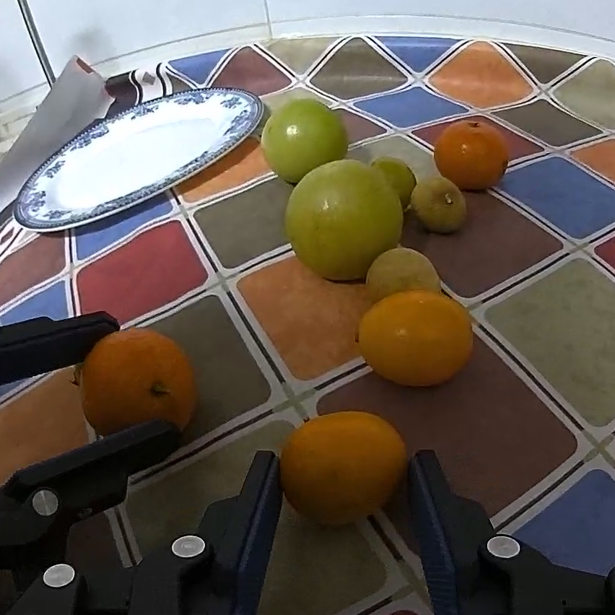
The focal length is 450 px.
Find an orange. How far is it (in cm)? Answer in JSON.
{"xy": [343, 463], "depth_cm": 11.0}
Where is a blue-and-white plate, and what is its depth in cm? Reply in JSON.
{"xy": [127, 157], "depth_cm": 31.3}
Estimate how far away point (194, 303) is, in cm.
19.6
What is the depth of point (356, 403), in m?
0.16
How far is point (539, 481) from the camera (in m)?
0.13
